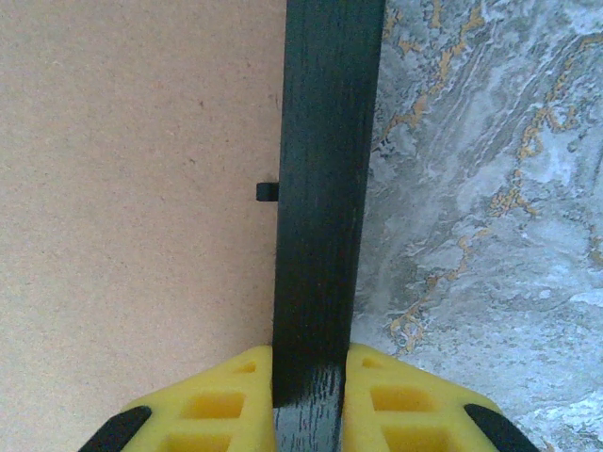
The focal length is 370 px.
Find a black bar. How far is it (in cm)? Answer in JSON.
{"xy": [334, 35], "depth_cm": 7.2}
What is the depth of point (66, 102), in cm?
10.6
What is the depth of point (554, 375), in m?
0.105
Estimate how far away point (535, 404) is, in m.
0.109
